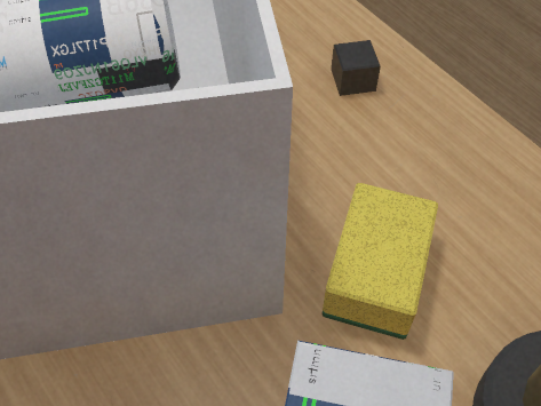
Q: How far is the block located at x=355, y=68 to the sponge located at x=381, y=261? (in inches) Round it. Spell it out.
A: seven inches
Q: How far is the jar located at x=40, y=46 to the spot at pixel x=5, y=353? (in inches) Round it. Spell it out.
A: eight inches
Q: How far is the spot at pixel x=517, y=365 to the spot at pixel x=445, y=286? (in inches) Round it. Spell it out.
A: three inches
Q: How far is the spot at pixel x=106, y=23 to the spot at pixel x=488, y=270? (in inches) Round it. Spell it out.
A: twelve inches
Q: How far is the spot at pixel x=145, y=252 to the spot at pixel x=160, y=81? (in inches) Round it. Spell it out.
A: four inches
Q: am i right that the block located at x=355, y=68 is further from camera than the sponge located at x=381, y=261
Return a boolean.
A: true
